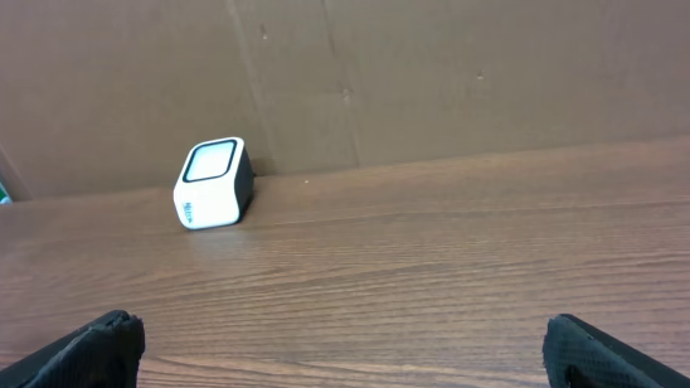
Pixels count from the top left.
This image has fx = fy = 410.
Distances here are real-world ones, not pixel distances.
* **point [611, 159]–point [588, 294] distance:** 0.27 m.
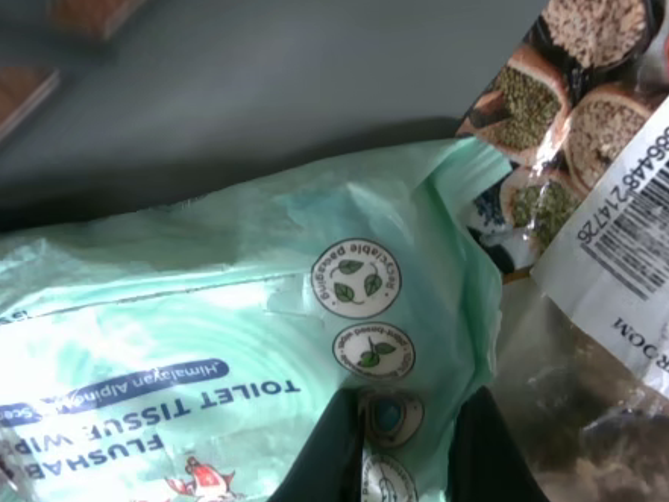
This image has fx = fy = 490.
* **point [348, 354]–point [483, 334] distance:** 0.02 m.
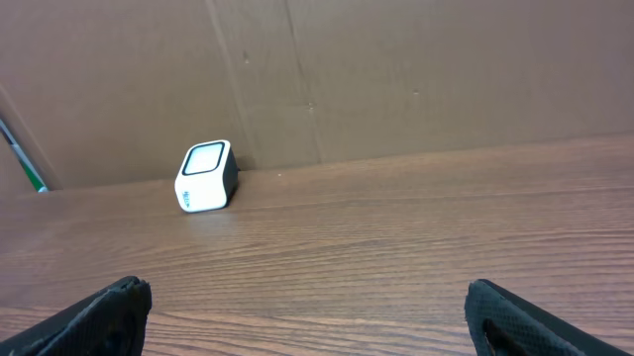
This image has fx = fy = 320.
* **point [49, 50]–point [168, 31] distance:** 0.31 m.
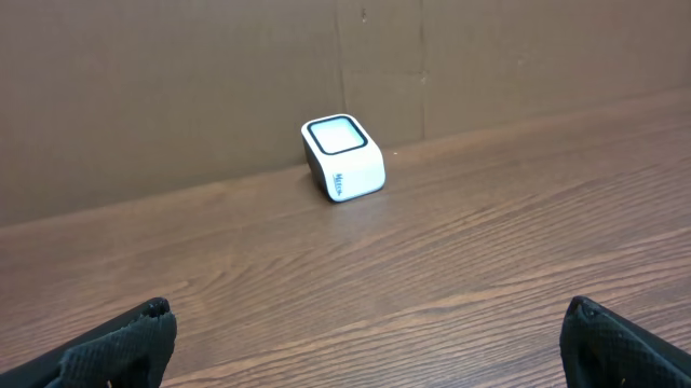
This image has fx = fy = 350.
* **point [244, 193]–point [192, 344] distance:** 0.28 m.
